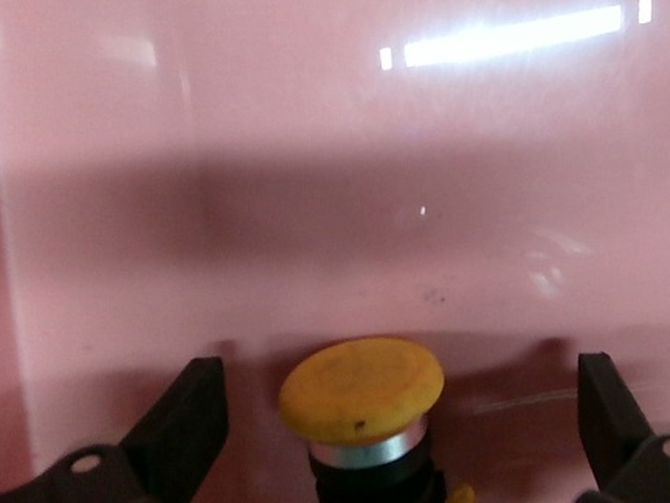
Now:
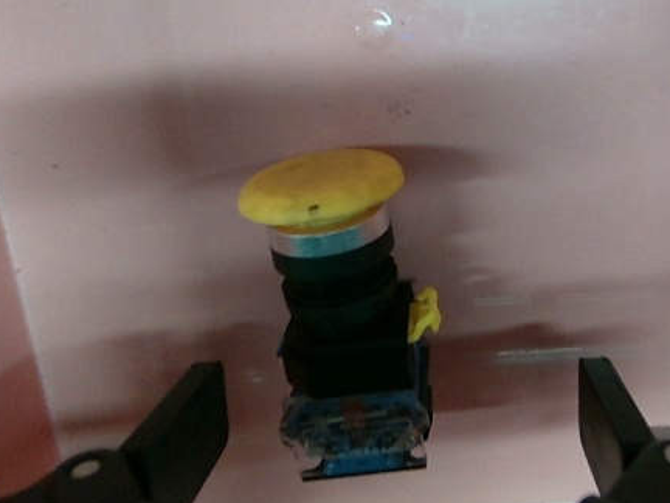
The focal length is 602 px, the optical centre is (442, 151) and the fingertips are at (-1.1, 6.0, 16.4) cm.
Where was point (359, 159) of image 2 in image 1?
[397, 355]
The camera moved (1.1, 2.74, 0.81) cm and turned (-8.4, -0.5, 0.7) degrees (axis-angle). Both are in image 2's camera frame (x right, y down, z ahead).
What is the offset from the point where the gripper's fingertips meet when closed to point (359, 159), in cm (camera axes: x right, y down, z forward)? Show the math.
Same point in image 1: (397, 355)
Lens distortion: small
Without the rotation = (397, 355) rotated by (8.4, 0.5, -0.7) degrees = (406, 261)
Shift in y = 261 − 159 = 102 px
Pixels from centre = 261 − 151 = 110 px
Depth = (focal length × move down − pixels from centre × move ahead) ÷ shift = (602 × 2.74 − 110 × 0.81) ÷ 102 = (1649.48 − 89.1) ÷ 102 = 1560.38 ÷ 102 = 15.3 cm
Right of the camera = (x − centre x) × depth ÷ focal length = (359 − 442) × 15.3 ÷ 602 = -2.1 cm
Down from the camera = (y − centre y) × depth ÷ focal length = (159 − 151) × 15.3 ÷ 602 = 0.2 cm
From the fingertips = (right, down, depth) − fingertips = (-2.1, 0.2, 15.3) − (-1.1, 6.0, 16.4) = (-1.0, -5.8, -1.1) cm
Would the fingertips close on that exact spot? no
